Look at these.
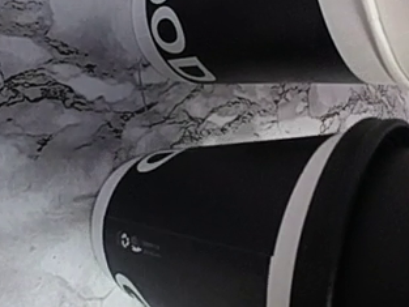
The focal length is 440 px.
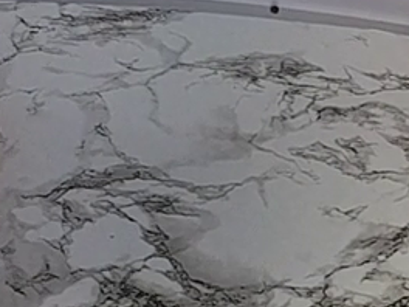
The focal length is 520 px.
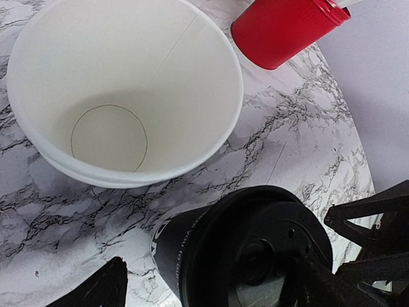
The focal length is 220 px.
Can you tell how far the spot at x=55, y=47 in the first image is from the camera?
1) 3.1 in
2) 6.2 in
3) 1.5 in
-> 2
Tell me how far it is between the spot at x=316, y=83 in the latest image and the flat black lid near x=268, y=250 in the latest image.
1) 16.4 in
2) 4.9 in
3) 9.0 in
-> 1
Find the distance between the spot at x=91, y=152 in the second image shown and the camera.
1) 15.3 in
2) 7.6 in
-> 1
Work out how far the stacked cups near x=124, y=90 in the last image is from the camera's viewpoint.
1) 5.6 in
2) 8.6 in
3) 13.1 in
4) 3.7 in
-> 1
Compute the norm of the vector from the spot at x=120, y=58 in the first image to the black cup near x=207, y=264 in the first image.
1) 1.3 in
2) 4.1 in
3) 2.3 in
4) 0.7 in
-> 2
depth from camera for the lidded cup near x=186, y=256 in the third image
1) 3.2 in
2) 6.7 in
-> 1
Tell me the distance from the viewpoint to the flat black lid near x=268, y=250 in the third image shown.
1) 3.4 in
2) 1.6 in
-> 1
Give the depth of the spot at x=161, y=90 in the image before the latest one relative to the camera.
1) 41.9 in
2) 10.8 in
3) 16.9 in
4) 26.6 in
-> 3
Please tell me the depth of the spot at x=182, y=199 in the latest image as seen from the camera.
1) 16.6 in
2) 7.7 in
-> 2
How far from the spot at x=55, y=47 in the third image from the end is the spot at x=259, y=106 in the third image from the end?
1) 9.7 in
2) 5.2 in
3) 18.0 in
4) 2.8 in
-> 2
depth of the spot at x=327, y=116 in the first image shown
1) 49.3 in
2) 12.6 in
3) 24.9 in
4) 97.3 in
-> 2
